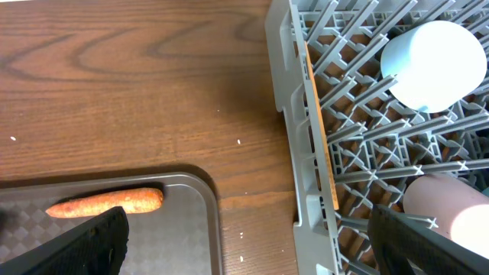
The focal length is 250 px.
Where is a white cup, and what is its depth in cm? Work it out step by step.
Location: (432, 65)
Opposite edges: (414, 28), (454, 103)
Size in the image = sqrt((454 - 414)^2 + (103 - 28)^2) = 85 px
Physical size: about 10.3 cm
Distance = focal length * physical size / size in the image = 250 * 10.3 / 85 = 30.3 cm
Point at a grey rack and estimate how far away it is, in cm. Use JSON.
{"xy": [301, 145], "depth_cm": 28.1}
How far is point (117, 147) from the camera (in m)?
0.327
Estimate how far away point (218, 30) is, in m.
0.382
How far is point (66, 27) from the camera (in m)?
0.360
